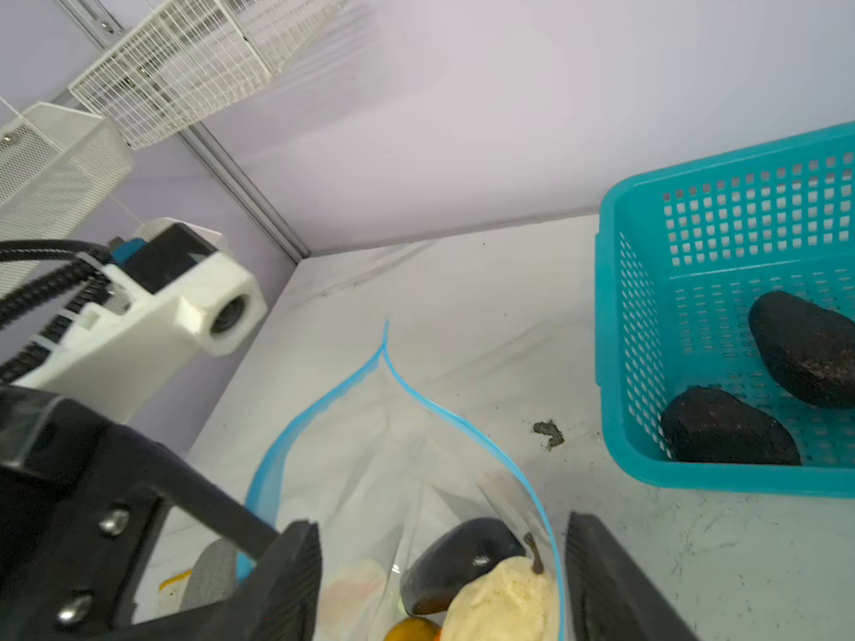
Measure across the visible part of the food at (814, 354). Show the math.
Real size ≈ 6.1 cm
Endpoints: (797, 397), (832, 311)
Size in pixels = √((832 − 797)² + (397 − 311)²) = 93 px
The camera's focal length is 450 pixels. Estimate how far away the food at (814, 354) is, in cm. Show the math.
Distance = focal length × real size / size in pixels = 450 × 6.1 / 93 = 29.5 cm
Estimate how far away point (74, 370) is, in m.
0.164
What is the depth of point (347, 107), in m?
0.603
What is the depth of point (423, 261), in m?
0.666
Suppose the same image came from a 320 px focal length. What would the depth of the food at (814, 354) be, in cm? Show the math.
Distance = focal length × real size / size in pixels = 320 × 6.1 / 93 = 21.0 cm
